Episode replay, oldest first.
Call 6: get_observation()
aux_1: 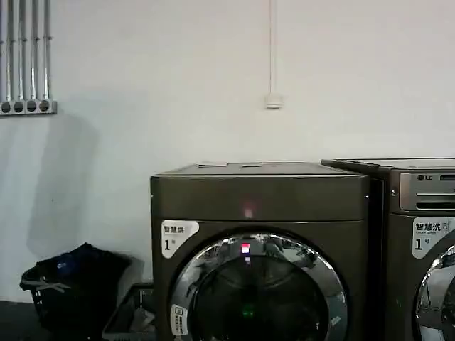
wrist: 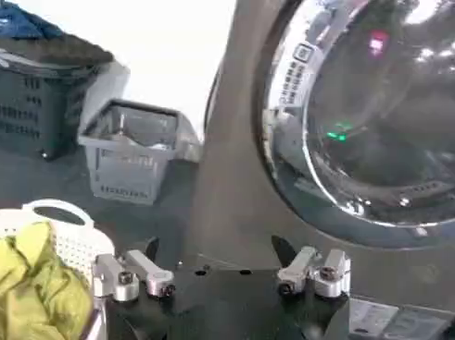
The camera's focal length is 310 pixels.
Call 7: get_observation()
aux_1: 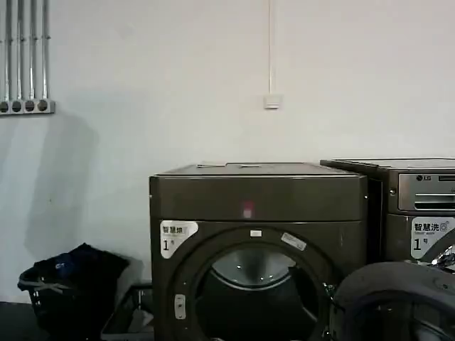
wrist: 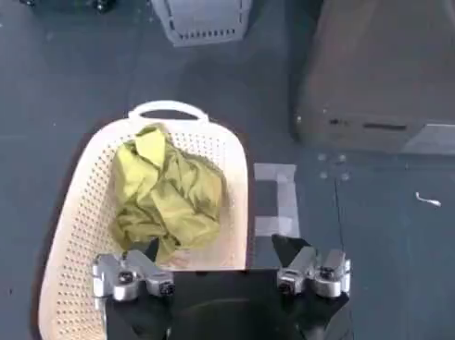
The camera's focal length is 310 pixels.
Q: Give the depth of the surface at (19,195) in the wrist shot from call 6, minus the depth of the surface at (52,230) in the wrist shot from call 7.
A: 17.7 inches
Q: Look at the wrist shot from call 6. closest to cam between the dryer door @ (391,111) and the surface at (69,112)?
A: the dryer door @ (391,111)
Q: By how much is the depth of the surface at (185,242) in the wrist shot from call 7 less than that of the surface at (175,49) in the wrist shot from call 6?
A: 23.6 inches
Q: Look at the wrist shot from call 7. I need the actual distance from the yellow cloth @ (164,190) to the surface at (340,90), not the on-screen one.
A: 13.9 inches
